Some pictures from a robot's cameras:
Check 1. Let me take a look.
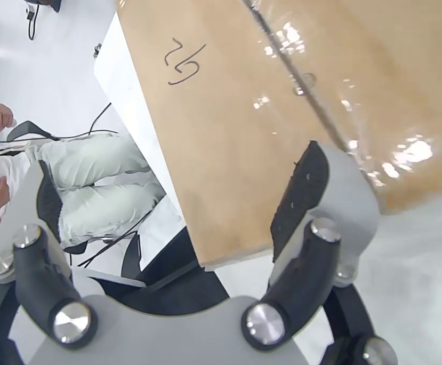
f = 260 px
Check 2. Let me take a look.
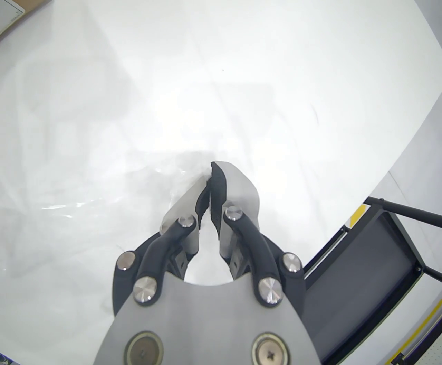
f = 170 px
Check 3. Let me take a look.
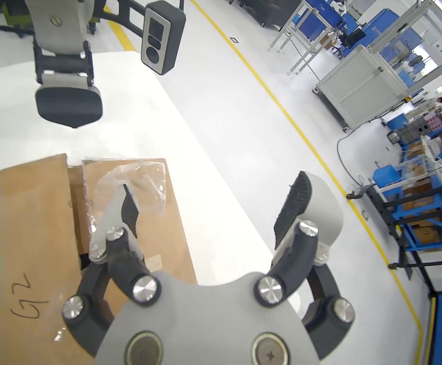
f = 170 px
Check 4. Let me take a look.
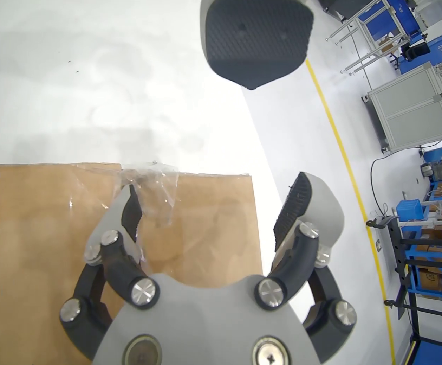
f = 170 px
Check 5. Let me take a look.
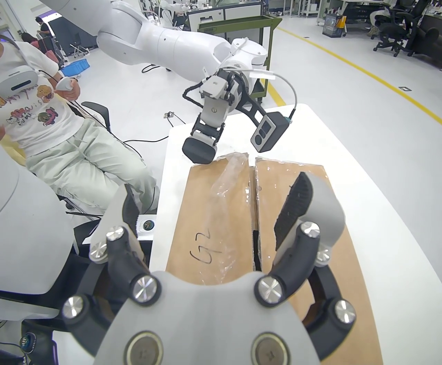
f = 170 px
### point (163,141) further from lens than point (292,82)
no

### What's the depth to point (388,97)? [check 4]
approximately 225 centimetres

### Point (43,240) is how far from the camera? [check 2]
approximately 13 centimetres

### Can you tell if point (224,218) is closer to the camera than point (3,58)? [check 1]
yes

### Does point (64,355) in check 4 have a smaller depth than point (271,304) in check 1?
no

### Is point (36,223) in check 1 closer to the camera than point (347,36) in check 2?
yes

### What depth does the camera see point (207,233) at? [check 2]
approximately 14 centimetres

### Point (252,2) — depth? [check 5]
approximately 135 centimetres

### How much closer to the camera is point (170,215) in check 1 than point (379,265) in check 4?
111 centimetres

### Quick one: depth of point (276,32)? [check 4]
approximately 8 centimetres

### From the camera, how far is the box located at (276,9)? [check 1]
approximately 15 centimetres

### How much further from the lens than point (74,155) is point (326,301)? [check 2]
approximately 32 centimetres

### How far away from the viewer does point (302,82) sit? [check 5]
approximately 201 centimetres

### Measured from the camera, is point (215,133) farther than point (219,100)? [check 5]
yes

